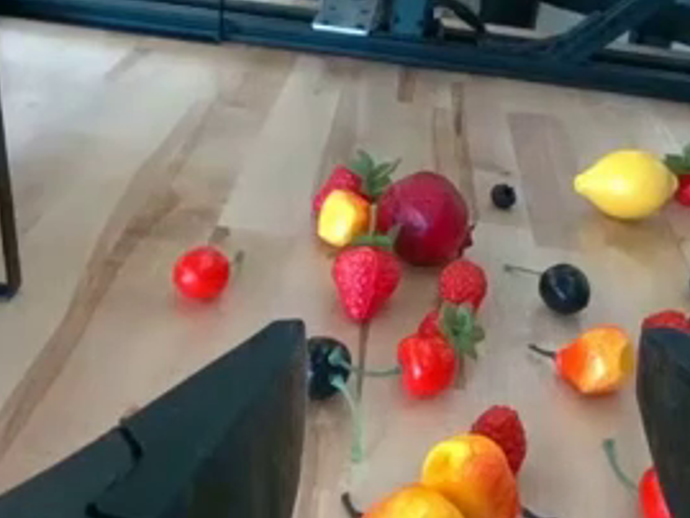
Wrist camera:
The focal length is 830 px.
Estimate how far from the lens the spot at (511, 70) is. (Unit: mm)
Around 726 mm.

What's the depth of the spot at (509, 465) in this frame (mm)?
Around 315 mm.

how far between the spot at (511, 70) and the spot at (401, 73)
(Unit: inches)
Around 4.1 in.

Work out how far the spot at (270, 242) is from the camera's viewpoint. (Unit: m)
Around 0.455 m.

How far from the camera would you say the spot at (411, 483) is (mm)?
Around 321 mm.

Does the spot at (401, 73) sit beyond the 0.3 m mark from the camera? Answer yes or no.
Yes.

